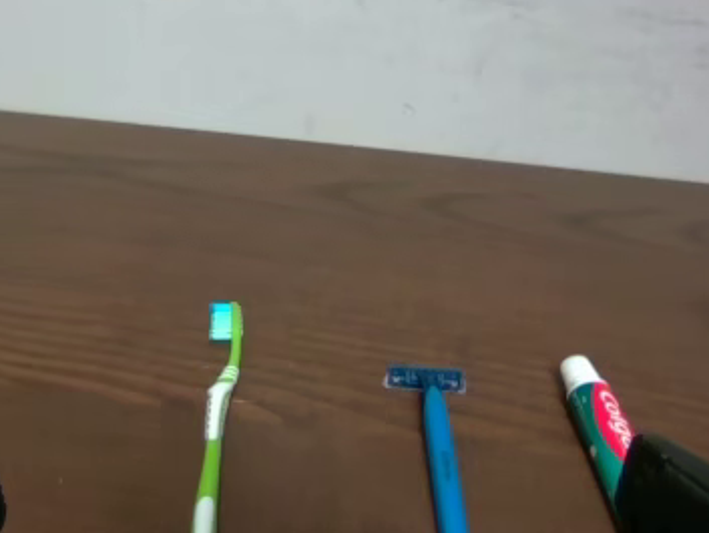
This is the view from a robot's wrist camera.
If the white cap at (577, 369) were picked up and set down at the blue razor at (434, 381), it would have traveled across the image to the left.
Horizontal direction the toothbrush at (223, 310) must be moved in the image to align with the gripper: right.
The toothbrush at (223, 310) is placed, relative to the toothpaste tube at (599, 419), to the left in this shot.
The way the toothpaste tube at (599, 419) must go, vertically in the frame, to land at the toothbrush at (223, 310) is up.
